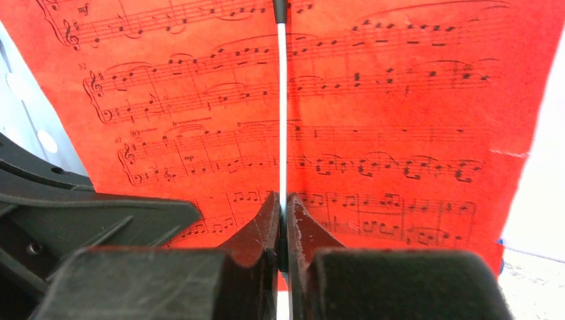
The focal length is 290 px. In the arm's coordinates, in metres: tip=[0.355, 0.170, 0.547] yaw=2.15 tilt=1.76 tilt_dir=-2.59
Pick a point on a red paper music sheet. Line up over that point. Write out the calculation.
Red paper music sheet: pixel (418, 73)
Going straight down, the gripper lands at: (283, 198)
Offset right in the image ≈ 0.063 m
Offset up in the image ≈ 0.003 m
Image right, in the arm's axes = (cos(yaw), sin(yaw)) = (cos(2.15), sin(2.15)) = (-0.547, 0.837)
Image up, in the arm's axes = (-sin(yaw), cos(yaw)) = (-0.837, -0.547)
Move = offset right × image right + offset up × image up = 0.063 × (-0.547, 0.837) + 0.003 × (-0.837, -0.547) = (-0.037, 0.051) m
Target = tip + move = (0.355, 0.170) + (-0.037, 0.051) = (0.318, 0.221) m
Length of the move = √((-0.037)² + 0.051²) = 0.063 m
Lined up before the move (within 0.02 m)? 0.063 ≥ 0.02, so no
